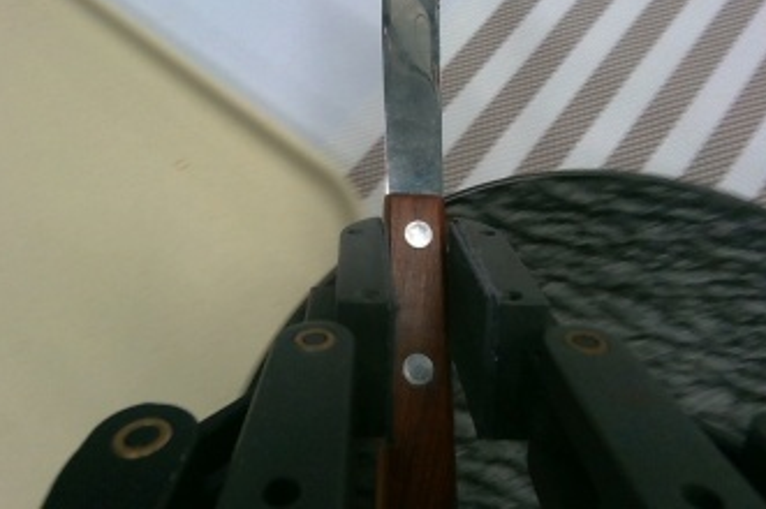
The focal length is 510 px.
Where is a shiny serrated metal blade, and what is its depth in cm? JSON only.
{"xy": [413, 98], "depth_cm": 11.0}
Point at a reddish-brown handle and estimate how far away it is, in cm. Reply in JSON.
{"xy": [415, 484], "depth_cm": 8.4}
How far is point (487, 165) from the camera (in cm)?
17.8
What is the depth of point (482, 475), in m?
0.134
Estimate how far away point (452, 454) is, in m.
0.085
